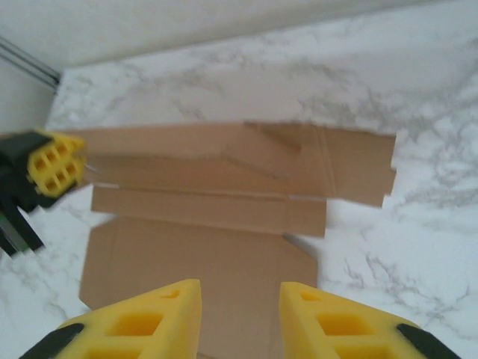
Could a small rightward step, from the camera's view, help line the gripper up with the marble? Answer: Yes
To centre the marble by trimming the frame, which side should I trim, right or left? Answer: Left
